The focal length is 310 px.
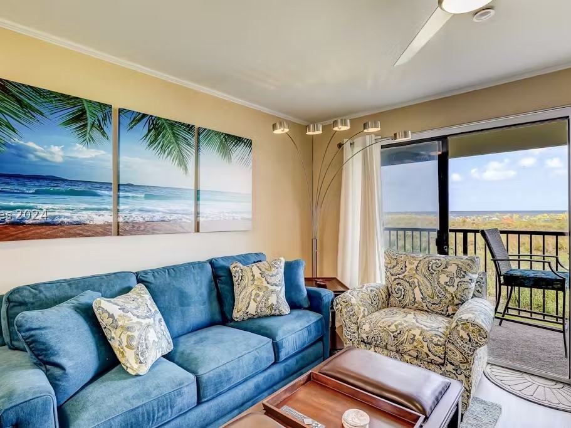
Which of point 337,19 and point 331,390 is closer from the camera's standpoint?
point 331,390

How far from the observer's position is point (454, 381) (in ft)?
5.46

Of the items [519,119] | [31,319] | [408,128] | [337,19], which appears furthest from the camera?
[408,128]

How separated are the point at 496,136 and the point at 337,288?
289cm

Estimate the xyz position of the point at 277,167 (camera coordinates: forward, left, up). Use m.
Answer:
(3.77, 0.10, 0.56)

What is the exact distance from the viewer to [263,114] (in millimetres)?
3590

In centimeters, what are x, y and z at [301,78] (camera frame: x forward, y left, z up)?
(280, -14, 121)

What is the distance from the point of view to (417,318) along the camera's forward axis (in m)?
2.41

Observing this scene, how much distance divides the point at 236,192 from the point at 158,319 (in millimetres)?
1603

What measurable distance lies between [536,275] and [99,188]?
13.4 feet

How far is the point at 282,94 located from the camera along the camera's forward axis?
3179mm

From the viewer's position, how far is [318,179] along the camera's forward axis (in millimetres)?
4253

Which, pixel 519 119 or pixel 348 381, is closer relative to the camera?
pixel 348 381

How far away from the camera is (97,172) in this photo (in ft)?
7.32

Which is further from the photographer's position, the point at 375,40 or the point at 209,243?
the point at 209,243

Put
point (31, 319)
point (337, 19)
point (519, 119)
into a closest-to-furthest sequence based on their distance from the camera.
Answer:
point (31, 319) → point (337, 19) → point (519, 119)

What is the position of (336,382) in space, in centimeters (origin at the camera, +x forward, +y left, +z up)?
(159, -26, -85)

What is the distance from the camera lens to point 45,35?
6.64ft

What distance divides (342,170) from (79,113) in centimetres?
282

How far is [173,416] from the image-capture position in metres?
1.57

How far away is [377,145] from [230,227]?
192cm

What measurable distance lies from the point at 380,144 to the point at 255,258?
196 cm

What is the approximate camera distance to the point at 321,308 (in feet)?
8.87
